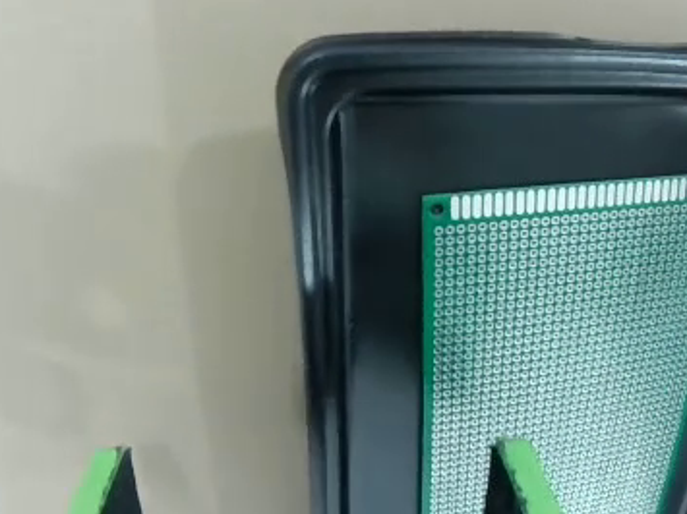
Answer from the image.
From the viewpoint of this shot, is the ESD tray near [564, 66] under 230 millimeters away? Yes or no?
yes
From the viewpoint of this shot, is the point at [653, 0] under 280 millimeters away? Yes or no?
yes
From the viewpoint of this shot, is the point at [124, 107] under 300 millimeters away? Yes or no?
yes
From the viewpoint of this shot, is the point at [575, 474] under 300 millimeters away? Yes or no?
yes
